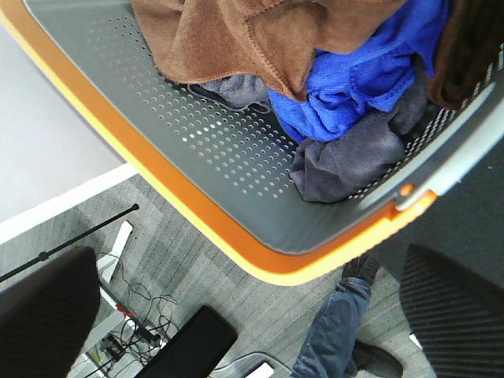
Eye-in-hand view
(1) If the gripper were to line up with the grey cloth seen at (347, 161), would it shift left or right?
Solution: Right
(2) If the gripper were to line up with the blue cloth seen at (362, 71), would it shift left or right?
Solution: Right
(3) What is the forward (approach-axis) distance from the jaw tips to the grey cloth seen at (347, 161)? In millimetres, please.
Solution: 181 mm
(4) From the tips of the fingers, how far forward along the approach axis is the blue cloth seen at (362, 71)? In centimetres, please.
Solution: 19.1 cm
